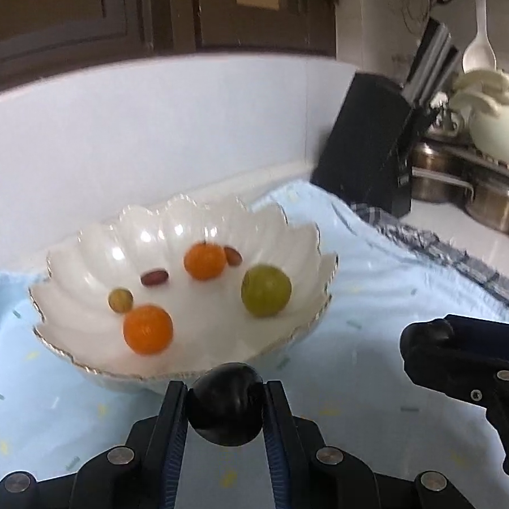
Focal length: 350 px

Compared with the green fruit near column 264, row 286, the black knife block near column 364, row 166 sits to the right in the photo.
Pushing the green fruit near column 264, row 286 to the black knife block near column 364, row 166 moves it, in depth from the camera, farther
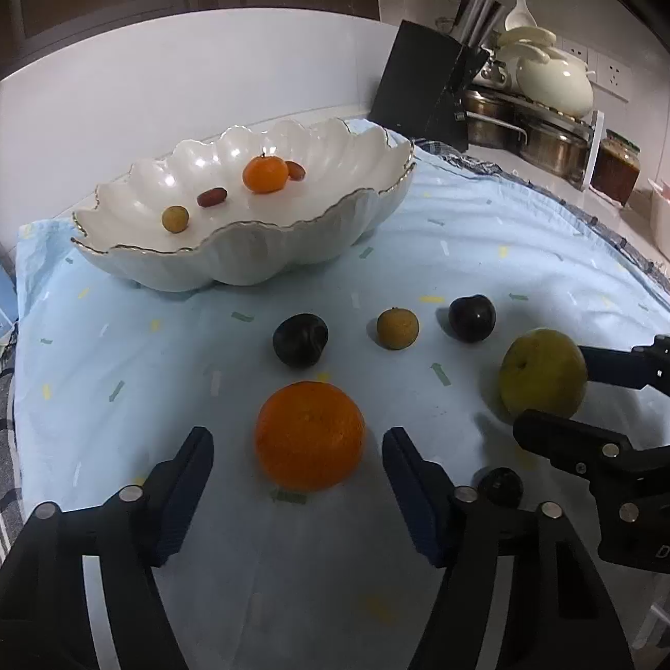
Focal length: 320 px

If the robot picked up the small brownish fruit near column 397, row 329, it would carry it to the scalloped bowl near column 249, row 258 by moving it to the left in the frame.
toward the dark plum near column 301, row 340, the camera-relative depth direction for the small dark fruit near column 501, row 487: farther
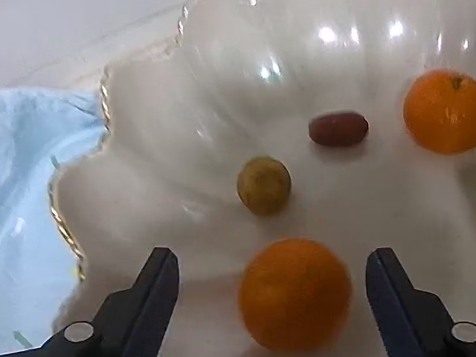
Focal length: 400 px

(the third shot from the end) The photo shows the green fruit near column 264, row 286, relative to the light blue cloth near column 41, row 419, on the right.
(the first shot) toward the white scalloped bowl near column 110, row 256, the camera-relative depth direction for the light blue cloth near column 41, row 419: farther
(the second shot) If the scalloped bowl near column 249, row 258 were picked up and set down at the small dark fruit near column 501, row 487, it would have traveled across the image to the right.
